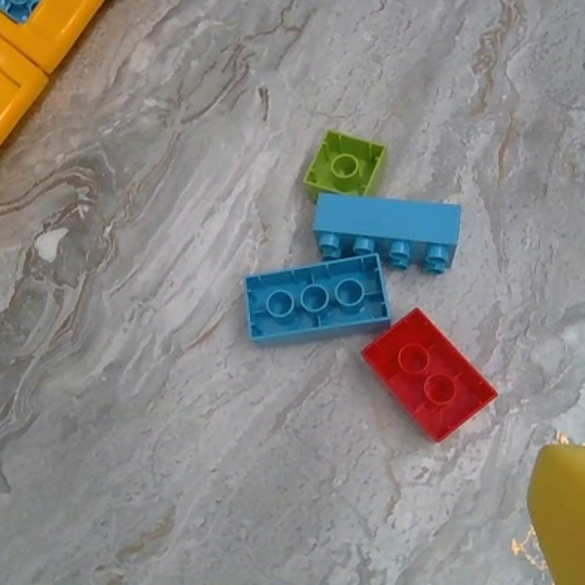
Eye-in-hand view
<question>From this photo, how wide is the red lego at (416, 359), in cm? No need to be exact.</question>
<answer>Somewhere near 3 cm.</answer>
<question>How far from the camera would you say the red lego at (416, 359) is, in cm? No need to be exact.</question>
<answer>Depth: 25 cm.</answer>
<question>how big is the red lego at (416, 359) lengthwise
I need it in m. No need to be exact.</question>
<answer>Roughly 0.05 m.</answer>
